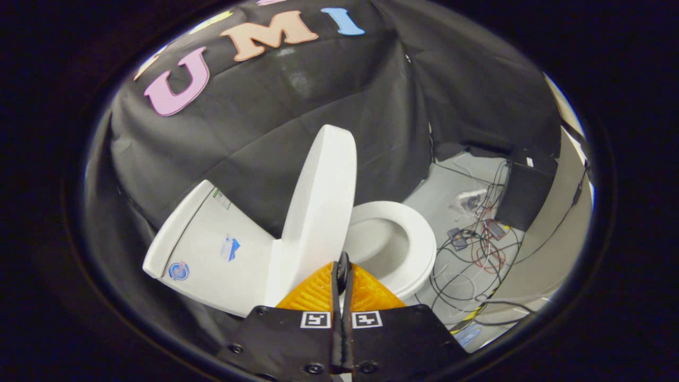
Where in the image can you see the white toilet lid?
(322, 204)

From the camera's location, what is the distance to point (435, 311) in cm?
42.3

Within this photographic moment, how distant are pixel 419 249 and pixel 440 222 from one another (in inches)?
19.17

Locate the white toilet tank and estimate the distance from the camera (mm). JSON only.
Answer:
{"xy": [210, 249], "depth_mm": 286}

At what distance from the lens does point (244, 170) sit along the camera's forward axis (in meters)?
0.580

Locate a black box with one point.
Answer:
(525, 196)

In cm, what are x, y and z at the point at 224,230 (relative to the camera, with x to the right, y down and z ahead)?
(-30.2, 9.4, 35.8)

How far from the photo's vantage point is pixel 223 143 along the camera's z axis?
0.495 meters

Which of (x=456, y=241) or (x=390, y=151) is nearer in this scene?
(x=456, y=241)

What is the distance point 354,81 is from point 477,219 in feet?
3.020

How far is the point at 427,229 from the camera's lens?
36.5 centimetres

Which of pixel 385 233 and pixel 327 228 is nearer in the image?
pixel 327 228

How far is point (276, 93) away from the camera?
1.611 feet

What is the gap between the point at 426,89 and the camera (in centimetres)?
79.9

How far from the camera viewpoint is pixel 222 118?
0.444m

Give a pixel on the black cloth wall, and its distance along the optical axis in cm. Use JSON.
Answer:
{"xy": [254, 122], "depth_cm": 51.6}

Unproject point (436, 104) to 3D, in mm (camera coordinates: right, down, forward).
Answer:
(602, -699, 852)

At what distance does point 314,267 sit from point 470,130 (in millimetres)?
1291

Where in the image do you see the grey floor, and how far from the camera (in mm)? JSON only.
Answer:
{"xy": [451, 183], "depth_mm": 906}

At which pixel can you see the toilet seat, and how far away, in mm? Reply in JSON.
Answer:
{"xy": [411, 239], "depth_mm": 374}

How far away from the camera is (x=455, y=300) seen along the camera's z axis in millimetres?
420

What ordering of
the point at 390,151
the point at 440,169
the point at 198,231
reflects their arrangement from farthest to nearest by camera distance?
the point at 440,169 > the point at 390,151 > the point at 198,231

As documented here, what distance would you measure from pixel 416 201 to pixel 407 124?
1.588ft
